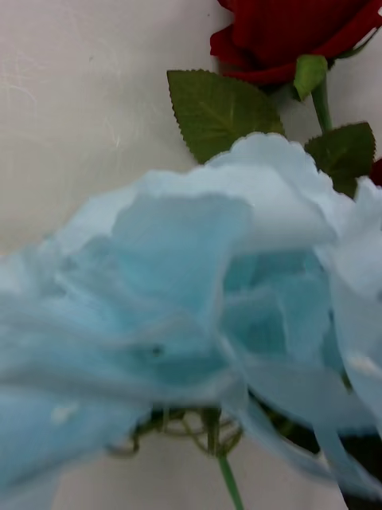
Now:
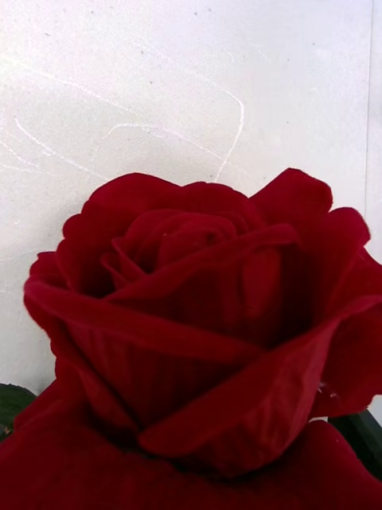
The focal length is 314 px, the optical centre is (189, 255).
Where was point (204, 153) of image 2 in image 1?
out of view
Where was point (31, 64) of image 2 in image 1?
out of view
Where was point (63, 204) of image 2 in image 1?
out of view
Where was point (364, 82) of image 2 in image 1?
out of view
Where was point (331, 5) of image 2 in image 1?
out of view
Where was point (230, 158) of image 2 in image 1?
out of view
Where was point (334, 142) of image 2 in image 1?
out of view
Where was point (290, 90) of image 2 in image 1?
out of view
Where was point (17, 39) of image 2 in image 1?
out of view
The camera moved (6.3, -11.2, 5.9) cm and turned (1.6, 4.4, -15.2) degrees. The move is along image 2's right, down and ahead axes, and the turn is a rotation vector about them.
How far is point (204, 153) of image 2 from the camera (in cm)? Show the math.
Match in image 1: out of view, so can't triangulate
Estimated depth ≈ 11.3 cm
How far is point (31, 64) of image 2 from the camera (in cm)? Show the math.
Match in image 1: out of view, so can't triangulate
Estimated depth ≈ 9.7 cm
